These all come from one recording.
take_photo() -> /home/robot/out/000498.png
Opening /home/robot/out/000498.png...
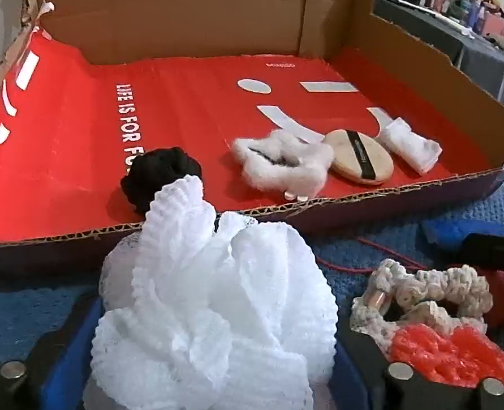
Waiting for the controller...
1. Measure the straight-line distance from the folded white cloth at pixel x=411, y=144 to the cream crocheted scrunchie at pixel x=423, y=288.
approx. 14.0 centimeters
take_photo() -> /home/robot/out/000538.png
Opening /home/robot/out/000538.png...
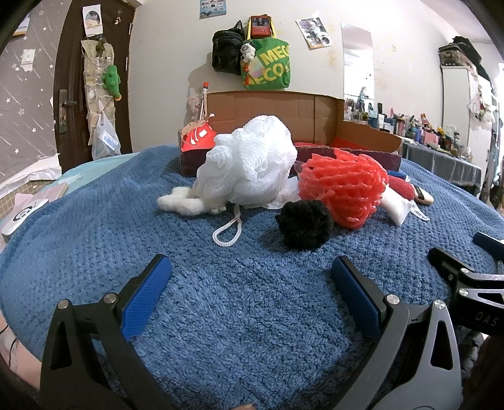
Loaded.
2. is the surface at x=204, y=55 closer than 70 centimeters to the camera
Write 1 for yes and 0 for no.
0
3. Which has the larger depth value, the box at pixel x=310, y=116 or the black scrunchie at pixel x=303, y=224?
the box
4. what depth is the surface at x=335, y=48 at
approx. 102.7 centimeters
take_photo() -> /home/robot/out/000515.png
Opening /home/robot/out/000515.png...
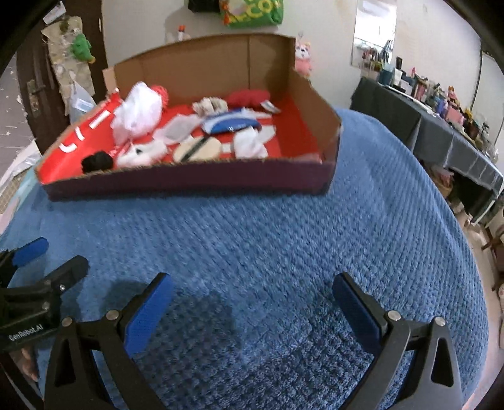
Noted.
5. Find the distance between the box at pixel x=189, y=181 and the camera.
approx. 14.4 centimeters
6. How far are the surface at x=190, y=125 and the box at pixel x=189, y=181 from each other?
approx. 12.0 centimeters
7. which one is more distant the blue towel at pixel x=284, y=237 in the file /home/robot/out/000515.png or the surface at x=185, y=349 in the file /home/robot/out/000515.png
the blue towel at pixel x=284, y=237 in the file /home/robot/out/000515.png
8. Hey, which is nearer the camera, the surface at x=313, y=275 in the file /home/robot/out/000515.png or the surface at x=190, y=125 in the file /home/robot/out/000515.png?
the surface at x=313, y=275 in the file /home/robot/out/000515.png
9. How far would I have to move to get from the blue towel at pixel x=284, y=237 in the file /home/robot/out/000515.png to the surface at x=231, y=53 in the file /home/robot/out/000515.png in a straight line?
approx. 31.9 centimeters
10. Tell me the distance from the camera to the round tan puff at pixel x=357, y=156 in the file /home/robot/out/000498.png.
approx. 22.8 centimeters
